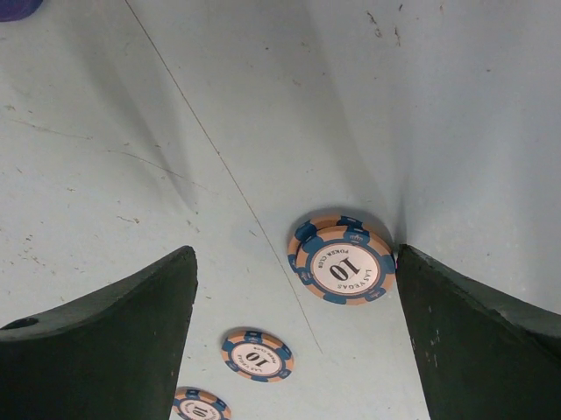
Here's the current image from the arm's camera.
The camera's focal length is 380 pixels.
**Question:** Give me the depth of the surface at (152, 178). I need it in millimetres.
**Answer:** I'd say 156mm.

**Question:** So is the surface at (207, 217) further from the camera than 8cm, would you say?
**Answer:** yes

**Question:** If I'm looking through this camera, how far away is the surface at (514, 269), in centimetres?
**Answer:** Looks like 14.0cm.

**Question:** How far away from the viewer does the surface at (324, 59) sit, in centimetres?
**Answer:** I'd say 11.6cm.

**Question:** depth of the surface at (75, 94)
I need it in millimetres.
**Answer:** The depth is 142mm.

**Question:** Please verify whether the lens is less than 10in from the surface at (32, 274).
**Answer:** yes

